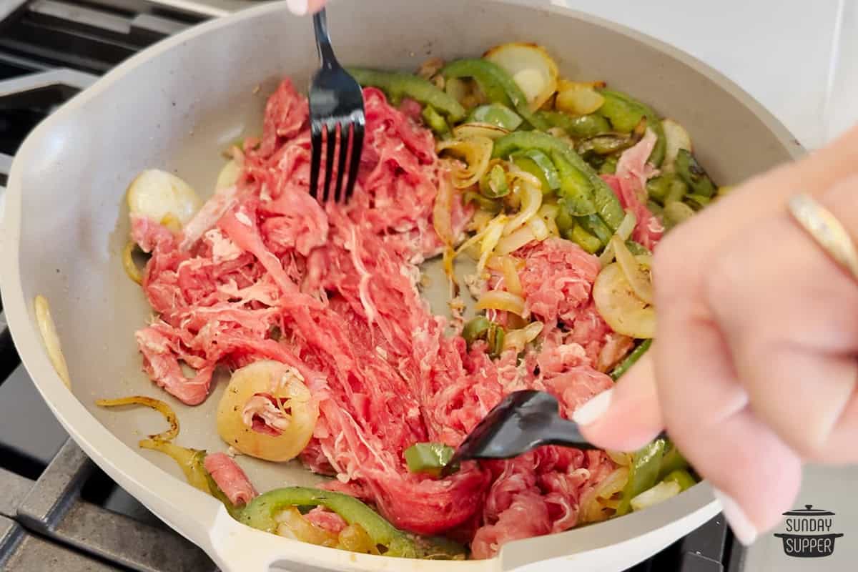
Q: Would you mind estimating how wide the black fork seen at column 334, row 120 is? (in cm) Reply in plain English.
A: Side to side, the width of the black fork seen at column 334, row 120 is about 2.4 cm.
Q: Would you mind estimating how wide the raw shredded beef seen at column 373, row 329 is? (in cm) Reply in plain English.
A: Side to side, the width of the raw shredded beef seen at column 373, row 329 is about 19.3 cm.
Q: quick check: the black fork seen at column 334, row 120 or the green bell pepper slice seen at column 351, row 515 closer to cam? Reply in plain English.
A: Measured from the camera, the closer of the black fork seen at column 334, row 120 and the green bell pepper slice seen at column 351, row 515 is the green bell pepper slice.
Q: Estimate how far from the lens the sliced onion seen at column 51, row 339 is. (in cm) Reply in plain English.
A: In camera coordinates, the sliced onion seen at column 51, row 339 has a depth of 39.5 cm.
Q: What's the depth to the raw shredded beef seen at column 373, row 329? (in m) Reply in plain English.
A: From the viewpoint of this photo, the raw shredded beef seen at column 373, row 329 is 0.453 m away.
